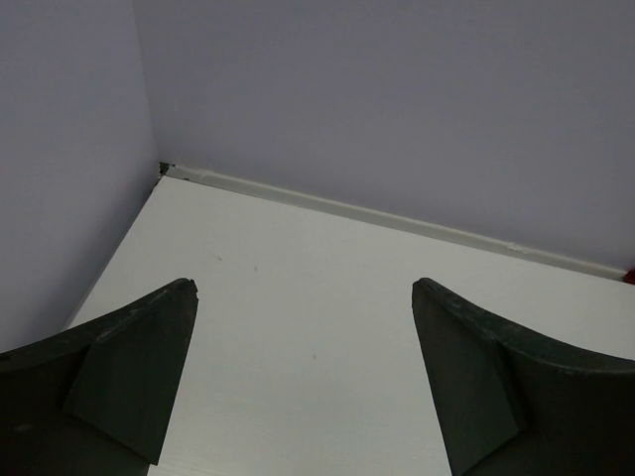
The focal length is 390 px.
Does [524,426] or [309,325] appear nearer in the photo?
[524,426]

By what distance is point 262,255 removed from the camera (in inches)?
21.59

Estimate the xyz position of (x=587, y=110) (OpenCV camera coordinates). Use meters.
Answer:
(0.340, -0.169, 0.487)

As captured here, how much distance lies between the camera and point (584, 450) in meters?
0.059

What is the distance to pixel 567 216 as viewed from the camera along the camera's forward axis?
24.24 inches

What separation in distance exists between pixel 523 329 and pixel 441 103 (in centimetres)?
47.8

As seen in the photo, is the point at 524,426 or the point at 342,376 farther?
the point at 342,376

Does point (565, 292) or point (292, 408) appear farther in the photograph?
point (565, 292)

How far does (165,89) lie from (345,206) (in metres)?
0.326

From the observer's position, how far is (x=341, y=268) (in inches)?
22.03

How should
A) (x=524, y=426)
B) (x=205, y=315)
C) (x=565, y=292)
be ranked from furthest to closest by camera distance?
(x=565, y=292) > (x=205, y=315) > (x=524, y=426)

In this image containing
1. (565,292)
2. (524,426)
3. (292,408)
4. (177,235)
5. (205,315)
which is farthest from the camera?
(565,292)

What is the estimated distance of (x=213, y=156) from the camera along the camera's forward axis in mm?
630

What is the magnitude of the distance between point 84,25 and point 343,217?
16.23 inches

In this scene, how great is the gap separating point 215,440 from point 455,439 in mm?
346

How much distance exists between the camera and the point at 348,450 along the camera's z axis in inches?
15.89

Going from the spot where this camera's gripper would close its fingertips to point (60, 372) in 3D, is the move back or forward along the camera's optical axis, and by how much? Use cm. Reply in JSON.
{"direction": "back", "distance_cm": 7.7}

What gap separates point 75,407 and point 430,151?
55.7 cm

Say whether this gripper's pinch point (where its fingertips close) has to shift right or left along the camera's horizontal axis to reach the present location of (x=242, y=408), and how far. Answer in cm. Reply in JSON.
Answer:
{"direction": "left", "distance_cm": 7.7}

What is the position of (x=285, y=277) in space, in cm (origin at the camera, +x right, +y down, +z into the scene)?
(-4.8, 4.6, 53.1)

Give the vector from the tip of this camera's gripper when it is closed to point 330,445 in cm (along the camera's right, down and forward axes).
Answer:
(1.7, 19.5, 25.4)

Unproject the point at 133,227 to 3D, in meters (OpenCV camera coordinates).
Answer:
(-0.260, -0.022, 0.538)

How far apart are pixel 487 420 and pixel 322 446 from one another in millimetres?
361

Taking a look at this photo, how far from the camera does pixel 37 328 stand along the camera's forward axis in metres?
0.435

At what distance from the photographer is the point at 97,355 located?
0.084 meters

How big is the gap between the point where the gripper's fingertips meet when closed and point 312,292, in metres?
0.378

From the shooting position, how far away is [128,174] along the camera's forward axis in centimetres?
56.3
